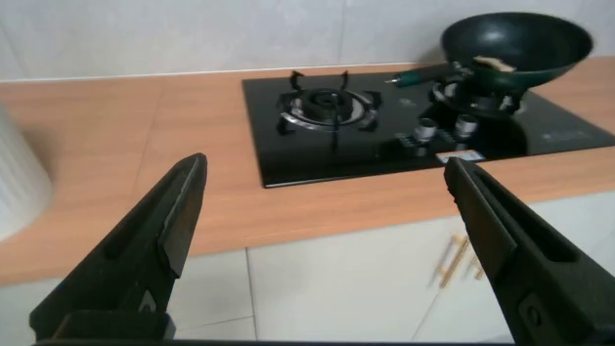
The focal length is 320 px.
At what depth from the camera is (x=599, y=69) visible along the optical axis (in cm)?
94.8

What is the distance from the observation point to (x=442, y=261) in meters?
0.613

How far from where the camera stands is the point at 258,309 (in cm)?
57.9

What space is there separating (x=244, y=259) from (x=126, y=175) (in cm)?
24.2

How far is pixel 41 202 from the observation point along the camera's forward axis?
1.434ft

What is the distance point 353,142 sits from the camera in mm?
609

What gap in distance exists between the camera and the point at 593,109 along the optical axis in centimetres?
74.3

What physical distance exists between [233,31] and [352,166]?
0.510m

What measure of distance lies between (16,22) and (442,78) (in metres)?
0.944

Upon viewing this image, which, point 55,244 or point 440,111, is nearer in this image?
point 55,244

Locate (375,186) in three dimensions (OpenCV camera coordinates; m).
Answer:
(0.111, 0.022, 0.520)

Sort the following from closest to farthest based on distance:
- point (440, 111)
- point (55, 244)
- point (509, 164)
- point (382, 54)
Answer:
1. point (55, 244)
2. point (509, 164)
3. point (440, 111)
4. point (382, 54)

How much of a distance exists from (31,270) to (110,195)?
134 millimetres

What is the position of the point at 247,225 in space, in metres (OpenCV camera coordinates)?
(-0.083, 0.073, 0.442)

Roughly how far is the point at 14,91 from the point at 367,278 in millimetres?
894

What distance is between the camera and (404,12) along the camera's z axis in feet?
2.900

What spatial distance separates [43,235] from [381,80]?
0.761m

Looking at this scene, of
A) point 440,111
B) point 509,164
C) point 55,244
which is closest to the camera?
point 55,244

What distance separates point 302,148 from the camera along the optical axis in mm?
586

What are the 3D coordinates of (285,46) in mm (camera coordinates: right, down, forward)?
(-61, -344, 864)

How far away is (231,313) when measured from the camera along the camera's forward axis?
1.855ft

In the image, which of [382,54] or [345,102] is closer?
[345,102]

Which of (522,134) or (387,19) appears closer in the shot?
(522,134)
